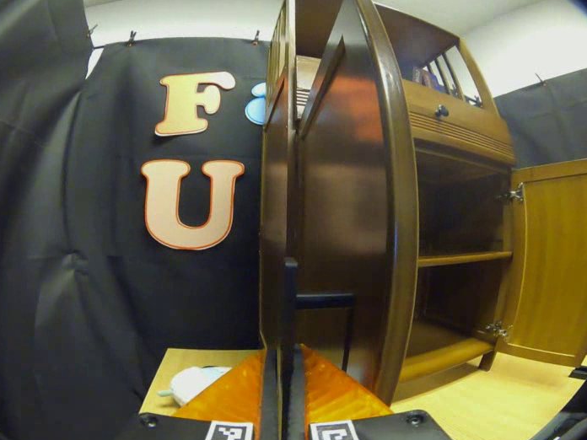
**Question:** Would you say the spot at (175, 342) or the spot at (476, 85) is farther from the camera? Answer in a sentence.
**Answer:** In this photo, of the spot at (175, 342) and the spot at (476, 85), the more distant one is the spot at (175, 342).

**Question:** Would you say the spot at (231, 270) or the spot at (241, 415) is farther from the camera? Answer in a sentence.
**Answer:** In this photo, of the spot at (231, 270) and the spot at (241, 415), the more distant one is the spot at (231, 270).

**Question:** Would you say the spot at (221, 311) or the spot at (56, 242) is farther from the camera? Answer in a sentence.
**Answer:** In this photo, of the spot at (221, 311) and the spot at (56, 242), the more distant one is the spot at (221, 311).

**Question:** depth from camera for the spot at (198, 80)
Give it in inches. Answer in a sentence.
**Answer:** In camera coordinates, the spot at (198, 80) has a depth of 31.6 inches.

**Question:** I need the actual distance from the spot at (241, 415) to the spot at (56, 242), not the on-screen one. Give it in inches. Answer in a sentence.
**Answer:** The spot at (241, 415) and the spot at (56, 242) are 33.5 inches apart.

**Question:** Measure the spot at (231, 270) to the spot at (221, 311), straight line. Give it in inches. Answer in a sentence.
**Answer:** The distance separating the spot at (231, 270) and the spot at (221, 311) is roughly 6.6 inches.

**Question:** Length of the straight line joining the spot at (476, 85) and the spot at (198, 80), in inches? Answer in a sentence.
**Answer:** Taking depth into account, the spot at (476, 85) and the spot at (198, 80) are 36.1 inches apart.

